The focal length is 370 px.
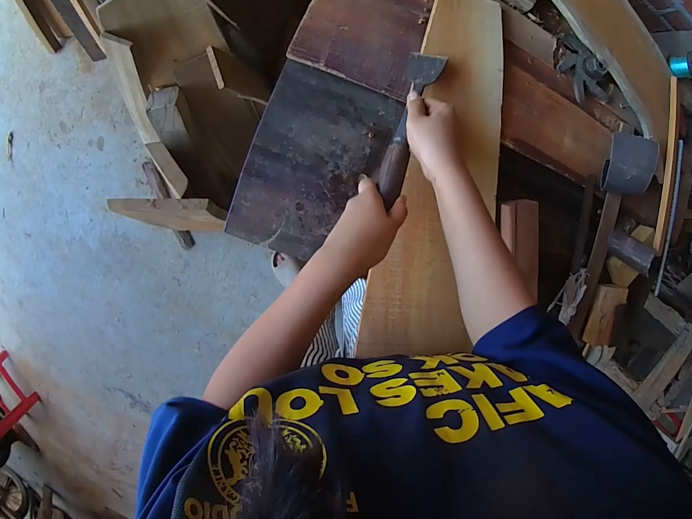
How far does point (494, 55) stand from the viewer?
1.445 feet

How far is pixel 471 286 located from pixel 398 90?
29.0 centimetres

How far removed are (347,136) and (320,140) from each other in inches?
1.53

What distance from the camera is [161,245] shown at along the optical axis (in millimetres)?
1267

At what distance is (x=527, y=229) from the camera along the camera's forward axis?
52.0 cm

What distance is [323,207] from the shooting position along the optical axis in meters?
0.528

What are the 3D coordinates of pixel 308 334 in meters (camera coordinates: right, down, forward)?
(-0.039, 0.075, 0.362)

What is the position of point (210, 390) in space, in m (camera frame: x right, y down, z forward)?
(-0.140, 0.132, 0.335)

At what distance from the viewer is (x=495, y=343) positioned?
1.154ft

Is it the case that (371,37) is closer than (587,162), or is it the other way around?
(371,37)

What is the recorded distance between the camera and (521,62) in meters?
0.465

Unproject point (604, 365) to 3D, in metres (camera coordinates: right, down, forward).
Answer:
(1.282, 0.577, 1.463)

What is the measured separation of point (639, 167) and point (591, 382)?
45.8cm

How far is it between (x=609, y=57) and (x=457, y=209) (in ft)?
1.285

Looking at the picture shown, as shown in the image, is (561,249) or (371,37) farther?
(561,249)

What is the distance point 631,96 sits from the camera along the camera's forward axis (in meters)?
0.426

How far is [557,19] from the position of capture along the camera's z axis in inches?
17.86

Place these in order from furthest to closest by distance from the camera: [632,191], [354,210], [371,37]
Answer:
[632,191], [371,37], [354,210]

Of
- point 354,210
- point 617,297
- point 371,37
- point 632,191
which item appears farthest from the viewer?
point 617,297

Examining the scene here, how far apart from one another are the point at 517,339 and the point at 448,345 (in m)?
0.282

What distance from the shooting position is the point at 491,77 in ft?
1.484

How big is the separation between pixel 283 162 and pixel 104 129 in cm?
111.5
